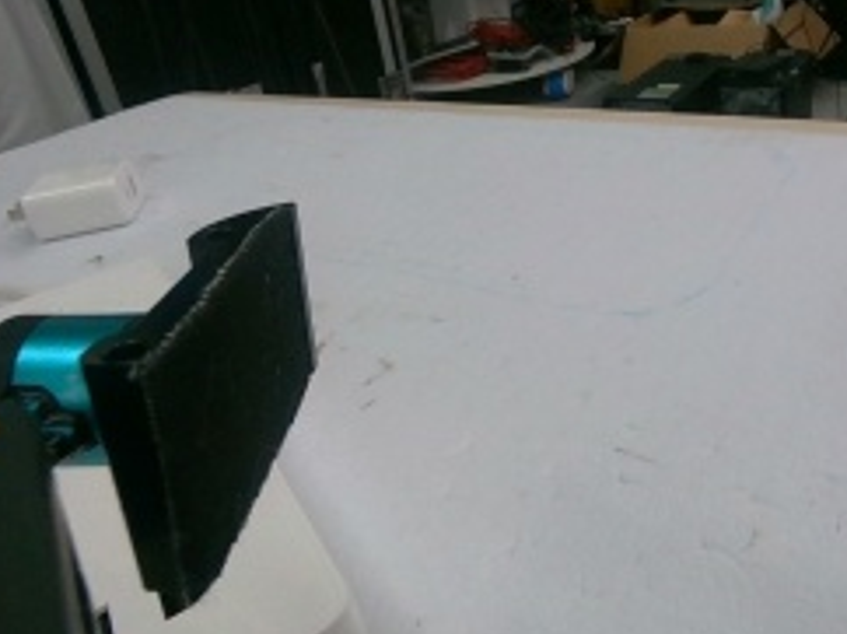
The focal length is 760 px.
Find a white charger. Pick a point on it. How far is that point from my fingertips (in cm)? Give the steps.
Where the fingertips would meet: pixel (584, 334), depth ≈ 11.2 cm
White charger: pixel (78, 201), depth ≈ 40.8 cm
Forward = object depth - fingertip depth = 40.8 - 11.2 = 29.6 cm
Right of the fingertips ≈ -24.9 cm
Down from the fingertips ≈ -5.4 cm
Straight-line distance = sqrt(forward^2 + right^2 + down^2) = sqrt(29.6^2 + (-24.9)^2 + (-5.4)^2) = 39.1 cm
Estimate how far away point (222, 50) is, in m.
1.741
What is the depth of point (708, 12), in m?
2.670
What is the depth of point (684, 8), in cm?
281.1
